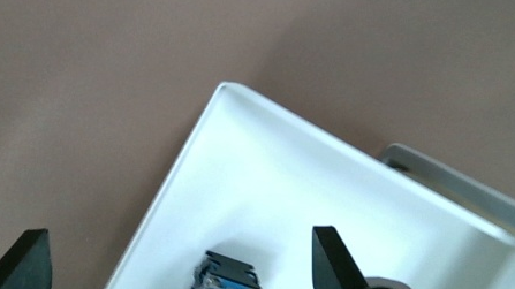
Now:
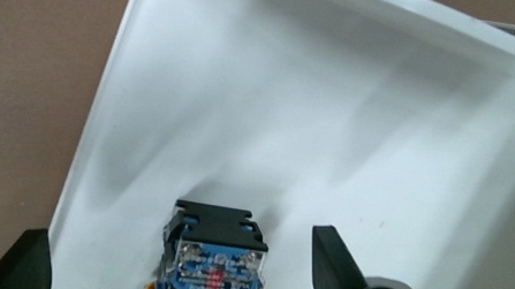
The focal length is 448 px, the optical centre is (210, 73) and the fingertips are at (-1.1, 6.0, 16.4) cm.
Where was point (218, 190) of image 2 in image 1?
[234, 248]
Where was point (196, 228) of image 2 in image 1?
[218, 269]
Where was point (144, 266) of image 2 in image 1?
out of view
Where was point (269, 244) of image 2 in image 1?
[262, 288]
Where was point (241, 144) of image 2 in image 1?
[253, 220]
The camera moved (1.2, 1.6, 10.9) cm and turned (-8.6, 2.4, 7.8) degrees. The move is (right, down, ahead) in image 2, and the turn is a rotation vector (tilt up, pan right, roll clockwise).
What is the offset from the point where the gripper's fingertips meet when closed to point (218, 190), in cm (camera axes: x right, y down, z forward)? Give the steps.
Same point in image 1: (234, 248)
Lens distortion: small
With the camera's turn undone = (234, 248) rotated by (8.6, -2.4, -7.8) degrees = (233, 171)
Parallax in y = 171 - 190 = -19 px
Pixels from centre = 171 - 73 = 98 px
Depth = (focal length · move down - pixels from centre · move ahead) / parallax = (448 · 1.6 - 98 · 10.9) / (-19) = (716.8 - 1068.2) / (-19) = -351.4 / (-19) = 18.5 cm
Right of the camera = (x - centre x) · depth / focal length = (218 - 210) · 18.5 / 448 = 0.3 cm
Down from the camera = (y - centre y) · depth / focal length = (190 - 73) · 18.5 / 448 = 4.8 cm
From the fingertips = (right, down, depth) - fingertips = (0.3, 4.8, 18.5) - (-1.1, 6.0, 16.4) = (1.4, -1.2, 2.1) cm
Would closing now pinch that exact spot? no
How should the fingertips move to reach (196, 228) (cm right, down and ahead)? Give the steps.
Same point in image 1: (218, 269)
Lens distortion: small
With the camera's turn undone = (218, 269) rotated by (8.6, -2.4, -7.8) degrees = (220, 192)
Parallax in y = 192 - 228 = -36 px
Pixels from centre = 192 - 73 = 119 px
Depth = (focal length · move down - pixels from centre · move ahead) / parallax = (448 · 1.6 - 119 · 10.9) / (-36) = (716.8 - 1297.1) / (-36) = -580.3 / (-36) = 16.1 cm
Right of the camera = (x - centre x) · depth / focal length = (196 - 210) · 16.1 / 448 = -0.5 cm
Down from the camera = (y - centre y) · depth / focal length = (228 - 73) · 16.1 / 448 = 5.6 cm
From the fingertips = (right, down, depth) - fingertips = (-0.5, 5.6, 16.1) - (-1.1, 6.0, 16.4) = (0.6, -0.4, -0.3) cm
Would closing now pinch that exact spot? yes
